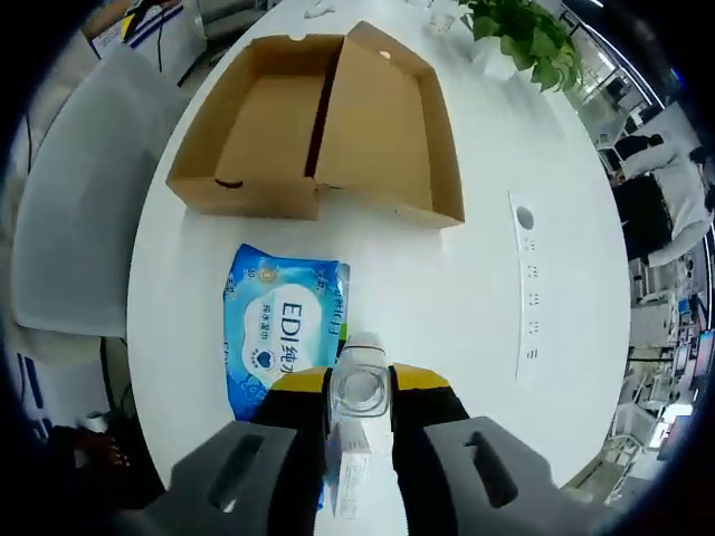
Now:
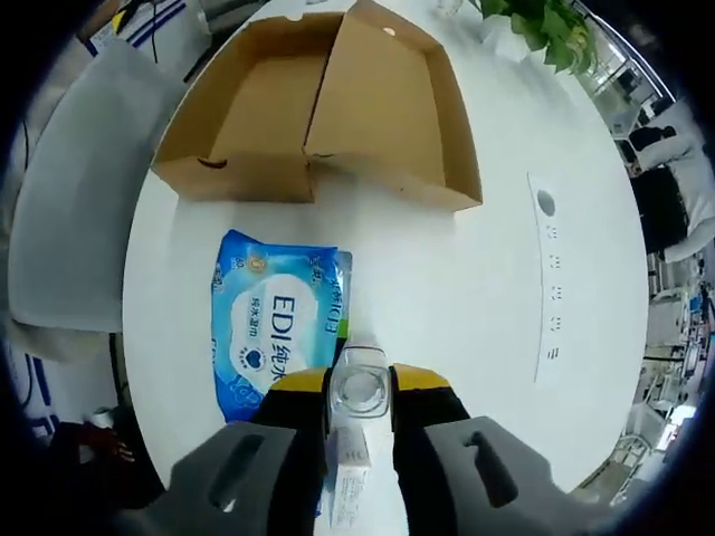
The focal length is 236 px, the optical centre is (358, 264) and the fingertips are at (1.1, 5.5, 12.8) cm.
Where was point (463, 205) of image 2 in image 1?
[449, 224]
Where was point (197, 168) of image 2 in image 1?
[213, 186]
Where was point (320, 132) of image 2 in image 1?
[326, 162]
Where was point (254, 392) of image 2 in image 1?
[263, 390]
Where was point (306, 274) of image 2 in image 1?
[312, 284]
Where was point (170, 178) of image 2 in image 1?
[183, 193]
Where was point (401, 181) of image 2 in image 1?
[395, 205]
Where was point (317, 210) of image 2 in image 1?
[320, 227]
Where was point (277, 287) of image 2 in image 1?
[286, 295]
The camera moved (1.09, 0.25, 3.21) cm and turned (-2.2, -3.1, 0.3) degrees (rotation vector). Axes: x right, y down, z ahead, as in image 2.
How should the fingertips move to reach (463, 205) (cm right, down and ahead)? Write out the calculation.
In image 1: (449, 224)
Lens distortion: small
Without the rotation = (449, 224) rotated by (2.2, 3.1, -0.3) degrees = (464, 213)
Disparity in y = 213 - 205 = 8 px, too small to triangulate
Depth by eye ≈ 20.9 cm
Right of the camera ≈ 10.3 cm
Down from the camera ≈ -5.7 cm
From the fingertips = (right, down, depth) - fingertips = (10.3, -5.7, 20.9) - (1.1, 5.5, 12.8) = (9.2, -11.2, 8.1) cm
If I closed now, would that point be between the fingertips? no
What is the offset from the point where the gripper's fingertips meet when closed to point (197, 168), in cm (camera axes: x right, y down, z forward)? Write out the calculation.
In image 1: (213, 186)
Lens distortion: too large to triangulate
Depth by eye ≈ 15.0 cm
Right of the camera ≈ -13.4 cm
Down from the camera ≈ -8.0 cm
From the fingertips = (right, down, depth) - fingertips = (-13.4, -8.0, 15.0) - (1.1, 5.5, 12.8) = (-14.5, -13.5, 2.2) cm
If I closed now, would that point be between the fingertips? no
